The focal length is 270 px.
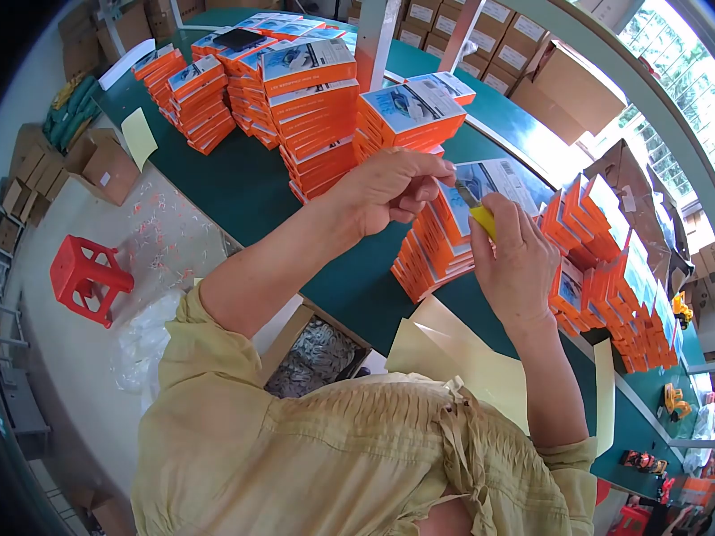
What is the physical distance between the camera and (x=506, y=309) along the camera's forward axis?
0.215 m

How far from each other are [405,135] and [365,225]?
162 millimetres

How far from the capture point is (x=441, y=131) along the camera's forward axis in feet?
1.153

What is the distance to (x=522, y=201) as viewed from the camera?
288mm

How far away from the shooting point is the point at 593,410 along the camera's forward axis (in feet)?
1.692

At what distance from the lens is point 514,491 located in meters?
0.144

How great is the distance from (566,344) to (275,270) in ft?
2.468

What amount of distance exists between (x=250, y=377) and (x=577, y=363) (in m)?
0.807

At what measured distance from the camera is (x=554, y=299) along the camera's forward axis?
500 mm

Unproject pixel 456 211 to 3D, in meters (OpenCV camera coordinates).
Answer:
(0.107, -0.063, 0.280)

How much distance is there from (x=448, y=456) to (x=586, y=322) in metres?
0.596

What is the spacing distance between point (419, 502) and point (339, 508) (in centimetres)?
6.0

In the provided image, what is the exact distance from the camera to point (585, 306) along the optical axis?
0.476m

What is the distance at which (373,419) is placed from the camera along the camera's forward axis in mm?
206

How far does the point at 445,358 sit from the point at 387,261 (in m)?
0.245

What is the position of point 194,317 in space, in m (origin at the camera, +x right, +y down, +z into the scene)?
(-0.158, 0.045, 0.227)

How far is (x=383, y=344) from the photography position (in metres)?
0.554

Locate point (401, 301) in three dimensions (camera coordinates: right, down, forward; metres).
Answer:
(0.092, 0.069, 0.567)
